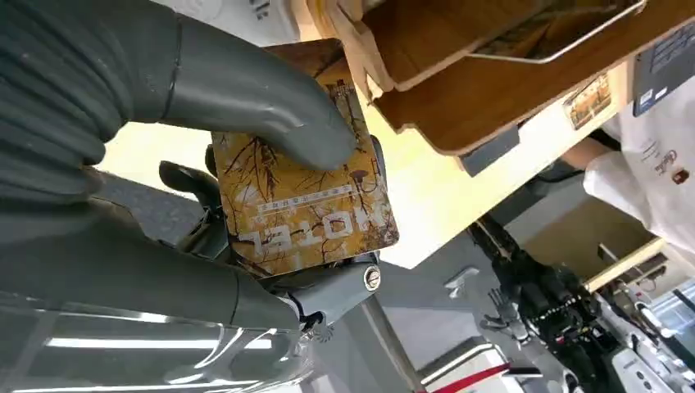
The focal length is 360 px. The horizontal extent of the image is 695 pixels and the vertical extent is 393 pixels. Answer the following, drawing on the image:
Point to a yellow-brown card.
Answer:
[308,196]

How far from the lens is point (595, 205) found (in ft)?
8.628
